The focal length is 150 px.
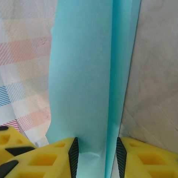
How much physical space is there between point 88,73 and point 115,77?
0.014 meters

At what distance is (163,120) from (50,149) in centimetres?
5.6

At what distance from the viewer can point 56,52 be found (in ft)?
0.265

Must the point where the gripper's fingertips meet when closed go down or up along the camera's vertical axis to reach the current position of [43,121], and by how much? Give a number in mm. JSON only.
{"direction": "down", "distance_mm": 22}

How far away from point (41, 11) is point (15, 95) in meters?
0.354

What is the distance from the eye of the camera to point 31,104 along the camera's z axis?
288 millimetres

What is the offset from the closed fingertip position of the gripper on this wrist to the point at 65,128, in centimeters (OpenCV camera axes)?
(-2.1, -0.9, 0.4)

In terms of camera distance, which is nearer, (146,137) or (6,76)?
(146,137)

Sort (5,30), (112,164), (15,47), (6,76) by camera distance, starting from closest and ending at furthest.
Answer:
(112,164)
(15,47)
(5,30)
(6,76)

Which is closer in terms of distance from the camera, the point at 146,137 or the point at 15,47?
the point at 146,137

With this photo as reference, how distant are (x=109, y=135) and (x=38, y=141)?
32.5cm

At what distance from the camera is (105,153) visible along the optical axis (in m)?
0.104

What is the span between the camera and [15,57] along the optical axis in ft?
0.885

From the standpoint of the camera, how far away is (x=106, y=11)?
0.065 metres

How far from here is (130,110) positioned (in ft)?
0.263

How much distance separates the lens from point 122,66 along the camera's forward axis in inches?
2.77

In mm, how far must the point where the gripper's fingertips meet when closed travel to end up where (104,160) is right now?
19

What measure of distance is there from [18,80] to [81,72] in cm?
27.7

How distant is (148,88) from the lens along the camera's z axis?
66 mm

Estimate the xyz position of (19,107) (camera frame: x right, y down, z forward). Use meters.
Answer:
(-0.220, 0.059, 0.467)

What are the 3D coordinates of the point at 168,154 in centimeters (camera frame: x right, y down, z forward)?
(3.6, 3.0, 6.4)

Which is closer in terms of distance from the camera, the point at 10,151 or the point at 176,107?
the point at 176,107

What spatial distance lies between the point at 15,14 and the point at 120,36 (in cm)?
17.8

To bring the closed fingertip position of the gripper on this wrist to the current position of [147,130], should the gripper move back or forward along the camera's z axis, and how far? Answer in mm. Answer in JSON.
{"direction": "back", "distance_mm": 17}

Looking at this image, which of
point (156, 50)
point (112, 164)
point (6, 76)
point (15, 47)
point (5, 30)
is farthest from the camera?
point (6, 76)

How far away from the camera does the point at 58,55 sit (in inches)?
3.18

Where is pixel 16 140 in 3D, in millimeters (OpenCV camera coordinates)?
(-60, 43, 122)
